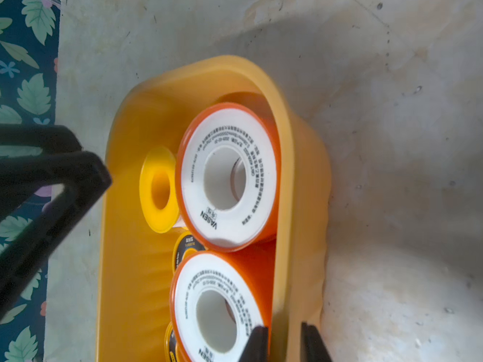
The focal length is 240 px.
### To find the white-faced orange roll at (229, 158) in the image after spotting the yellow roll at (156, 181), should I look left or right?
Right

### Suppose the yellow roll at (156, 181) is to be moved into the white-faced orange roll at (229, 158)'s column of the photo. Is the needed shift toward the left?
No

